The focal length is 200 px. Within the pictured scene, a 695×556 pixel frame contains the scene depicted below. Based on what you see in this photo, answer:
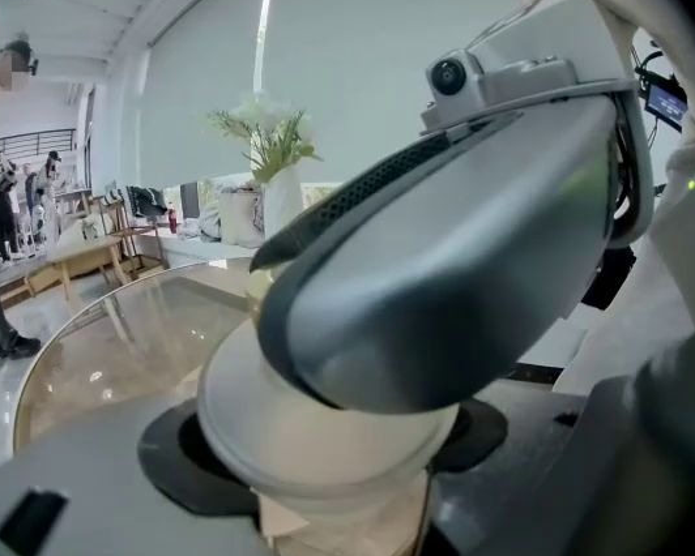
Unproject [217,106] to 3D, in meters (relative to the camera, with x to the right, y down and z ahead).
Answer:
(-0.776, -1.077, 0.818)

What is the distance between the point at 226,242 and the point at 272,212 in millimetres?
748

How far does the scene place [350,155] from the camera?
0.778 meters

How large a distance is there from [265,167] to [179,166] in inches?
60.25

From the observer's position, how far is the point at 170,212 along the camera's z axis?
1099 millimetres

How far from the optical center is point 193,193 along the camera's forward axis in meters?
1.212

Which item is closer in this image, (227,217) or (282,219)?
(282,219)

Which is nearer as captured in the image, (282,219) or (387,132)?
(282,219)

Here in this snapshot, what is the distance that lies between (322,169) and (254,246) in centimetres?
47.3

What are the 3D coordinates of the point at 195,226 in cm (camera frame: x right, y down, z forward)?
(-96.2, -33.1, 101.6)

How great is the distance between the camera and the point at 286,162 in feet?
0.884

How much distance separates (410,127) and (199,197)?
1.584m

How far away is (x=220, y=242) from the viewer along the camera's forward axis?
0.890m

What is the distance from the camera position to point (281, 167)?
26.9cm

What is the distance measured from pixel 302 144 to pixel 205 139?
4.132 ft

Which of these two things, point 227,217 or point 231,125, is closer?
point 231,125

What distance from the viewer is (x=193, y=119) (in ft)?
2.909

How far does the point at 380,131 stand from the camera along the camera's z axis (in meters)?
0.708

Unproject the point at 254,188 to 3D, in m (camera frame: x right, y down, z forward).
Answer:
(-0.433, -0.425, 0.813)

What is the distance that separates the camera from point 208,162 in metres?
0.972

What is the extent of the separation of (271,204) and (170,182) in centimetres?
169.4
